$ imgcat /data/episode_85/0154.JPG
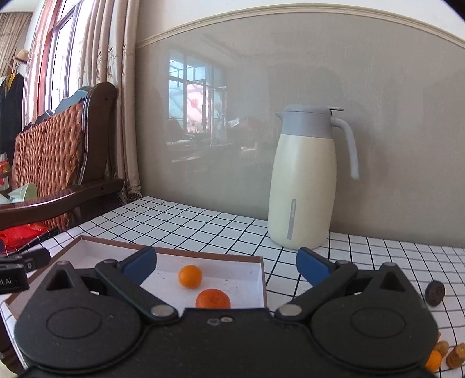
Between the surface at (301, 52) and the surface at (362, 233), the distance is 468 mm.
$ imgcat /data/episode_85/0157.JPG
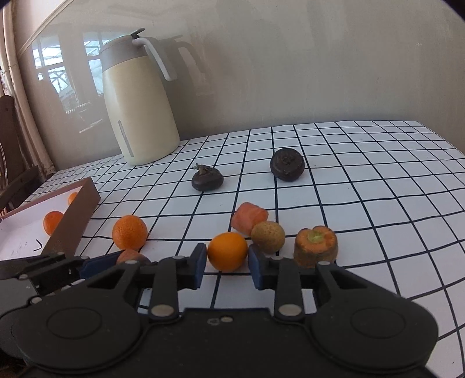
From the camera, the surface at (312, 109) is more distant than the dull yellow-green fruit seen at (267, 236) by 264 mm.
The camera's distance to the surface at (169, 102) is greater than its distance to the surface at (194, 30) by 109 mm.
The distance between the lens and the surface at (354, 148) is 302 mm.
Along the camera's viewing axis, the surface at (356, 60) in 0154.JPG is 359 mm out.
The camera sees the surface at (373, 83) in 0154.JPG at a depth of 358 mm.
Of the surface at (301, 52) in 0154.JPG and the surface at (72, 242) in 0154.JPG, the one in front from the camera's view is the surface at (72, 242) in 0154.JPG.
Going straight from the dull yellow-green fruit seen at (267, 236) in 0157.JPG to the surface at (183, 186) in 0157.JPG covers 178 mm.
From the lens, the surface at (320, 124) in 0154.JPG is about 339 mm away.
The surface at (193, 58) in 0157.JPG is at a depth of 411 mm.
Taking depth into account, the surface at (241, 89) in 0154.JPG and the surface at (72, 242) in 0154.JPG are 516 mm apart.
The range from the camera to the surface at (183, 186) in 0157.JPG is 310 mm.
